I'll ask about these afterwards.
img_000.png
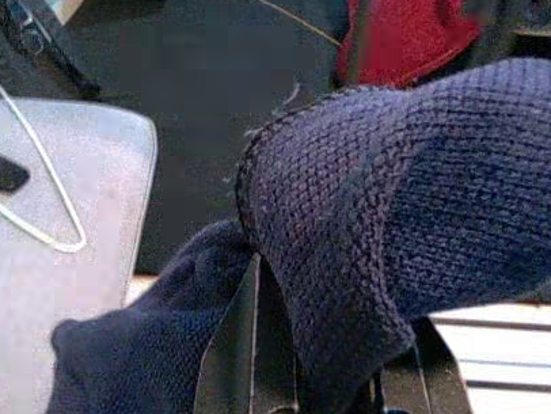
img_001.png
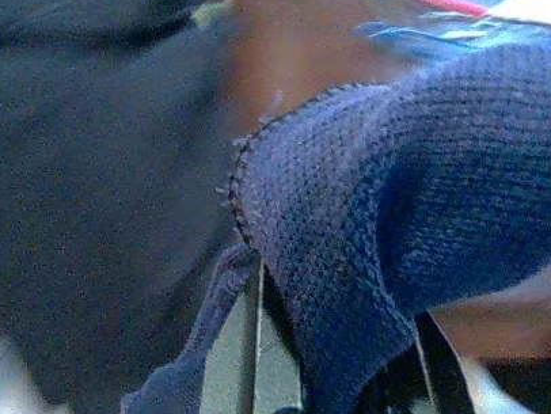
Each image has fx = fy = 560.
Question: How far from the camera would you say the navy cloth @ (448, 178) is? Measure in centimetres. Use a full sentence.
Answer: The camera is separated from the navy cloth @ (448, 178) by 6.2 cm.

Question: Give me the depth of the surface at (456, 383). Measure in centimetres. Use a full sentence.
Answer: The z-distance from the camera to the surface at (456, 383) is 7.0 cm.

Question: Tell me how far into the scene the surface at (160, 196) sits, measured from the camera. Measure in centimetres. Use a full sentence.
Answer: The surface at (160, 196) is at a depth of 28.9 cm.

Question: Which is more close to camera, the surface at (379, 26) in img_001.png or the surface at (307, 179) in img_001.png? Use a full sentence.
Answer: Comparing the surface at (379, 26) in img_001.png and the surface at (307, 179) in img_001.png, the smaller distance from the camera belongs to the surface at (307, 179) in img_001.png.

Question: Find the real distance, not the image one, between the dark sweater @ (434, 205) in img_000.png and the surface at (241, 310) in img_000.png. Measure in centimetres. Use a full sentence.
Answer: The surface at (241, 310) in img_000.png lies at a distance from the dark sweater @ (434, 205) in img_000.png of about 3.0 cm.

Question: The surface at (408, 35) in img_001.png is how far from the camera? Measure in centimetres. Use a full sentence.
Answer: The camera sees the surface at (408, 35) in img_001.png at a depth of 69.4 cm.

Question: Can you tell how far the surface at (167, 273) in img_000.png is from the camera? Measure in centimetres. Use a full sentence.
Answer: The z-distance from the camera to the surface at (167, 273) in img_000.png is 12.8 cm.

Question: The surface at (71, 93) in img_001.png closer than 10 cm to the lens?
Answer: no

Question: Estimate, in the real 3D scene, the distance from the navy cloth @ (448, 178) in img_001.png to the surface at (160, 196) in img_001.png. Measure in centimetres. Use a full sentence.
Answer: distance from the navy cloth @ (448, 178) in img_001.png to the surface at (160, 196) in img_001.png is roughly 24.0 cm

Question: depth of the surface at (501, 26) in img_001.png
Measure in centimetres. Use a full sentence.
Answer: Measured from the camera, the surface at (501, 26) in img_001.png is 72.0 cm away.

